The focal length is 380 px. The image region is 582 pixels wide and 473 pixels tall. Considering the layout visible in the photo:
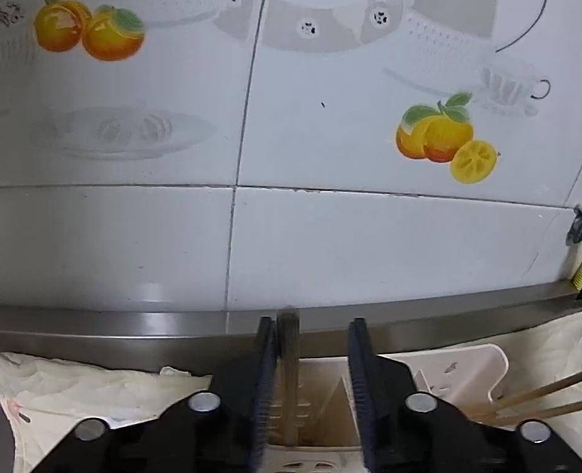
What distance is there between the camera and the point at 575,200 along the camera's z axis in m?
0.324

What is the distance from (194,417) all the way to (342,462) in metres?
0.164

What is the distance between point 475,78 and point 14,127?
298mm

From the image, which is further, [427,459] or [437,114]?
[437,114]

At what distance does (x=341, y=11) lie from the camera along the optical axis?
0.599 ft

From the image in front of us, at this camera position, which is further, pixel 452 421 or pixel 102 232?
pixel 102 232

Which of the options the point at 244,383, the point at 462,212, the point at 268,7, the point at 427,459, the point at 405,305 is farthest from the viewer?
the point at 405,305

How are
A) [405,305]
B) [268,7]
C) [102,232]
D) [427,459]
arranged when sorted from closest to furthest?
[427,459] < [268,7] < [102,232] < [405,305]

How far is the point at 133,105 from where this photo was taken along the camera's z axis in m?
0.190

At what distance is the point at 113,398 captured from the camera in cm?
25.5

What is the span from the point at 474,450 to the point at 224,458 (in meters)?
0.049

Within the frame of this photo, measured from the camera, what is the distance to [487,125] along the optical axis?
24.7 centimetres

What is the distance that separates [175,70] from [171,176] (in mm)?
66

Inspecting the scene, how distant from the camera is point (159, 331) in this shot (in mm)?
266

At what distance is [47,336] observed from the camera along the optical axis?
237 millimetres

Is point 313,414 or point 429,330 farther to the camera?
point 429,330

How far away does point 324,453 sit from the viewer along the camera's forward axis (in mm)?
185

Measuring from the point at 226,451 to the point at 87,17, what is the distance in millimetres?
203

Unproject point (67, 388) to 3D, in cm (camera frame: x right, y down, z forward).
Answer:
(-17.4, 11.6, 24.0)

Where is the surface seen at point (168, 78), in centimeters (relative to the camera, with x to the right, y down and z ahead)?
(-6.7, -8.5, 18.6)

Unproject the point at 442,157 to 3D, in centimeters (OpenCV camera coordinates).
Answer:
(10.9, -5.7, 25.6)

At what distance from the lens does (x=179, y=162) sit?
0.218 meters

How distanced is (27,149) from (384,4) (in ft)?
0.748
